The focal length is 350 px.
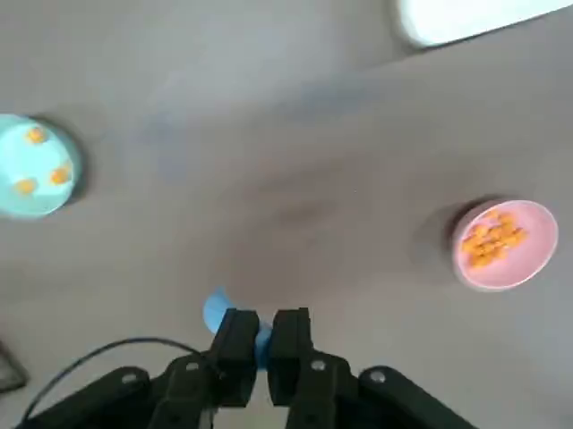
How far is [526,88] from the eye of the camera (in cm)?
44.5

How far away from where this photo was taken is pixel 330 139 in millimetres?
453

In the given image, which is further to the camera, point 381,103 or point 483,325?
point 483,325

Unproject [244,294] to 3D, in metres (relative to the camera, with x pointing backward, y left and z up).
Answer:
(-0.534, 0.068, -0.118)

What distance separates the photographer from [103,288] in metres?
0.51

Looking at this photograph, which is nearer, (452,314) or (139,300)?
(139,300)

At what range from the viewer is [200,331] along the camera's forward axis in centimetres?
55.4

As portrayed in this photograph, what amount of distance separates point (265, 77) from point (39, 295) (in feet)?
1.49

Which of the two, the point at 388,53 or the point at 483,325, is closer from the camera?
the point at 388,53

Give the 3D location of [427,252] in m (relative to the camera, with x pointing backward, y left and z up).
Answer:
(-0.529, -0.212, -0.053)

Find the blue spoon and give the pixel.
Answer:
(216,312)

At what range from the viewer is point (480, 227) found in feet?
1.64

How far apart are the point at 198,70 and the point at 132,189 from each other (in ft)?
0.58

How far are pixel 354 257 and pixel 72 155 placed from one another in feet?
1.32

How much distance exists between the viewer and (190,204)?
0.47m

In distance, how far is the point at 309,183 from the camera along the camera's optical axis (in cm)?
47.3

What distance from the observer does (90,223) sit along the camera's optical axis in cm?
47.2

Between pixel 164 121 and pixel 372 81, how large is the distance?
0.26 m
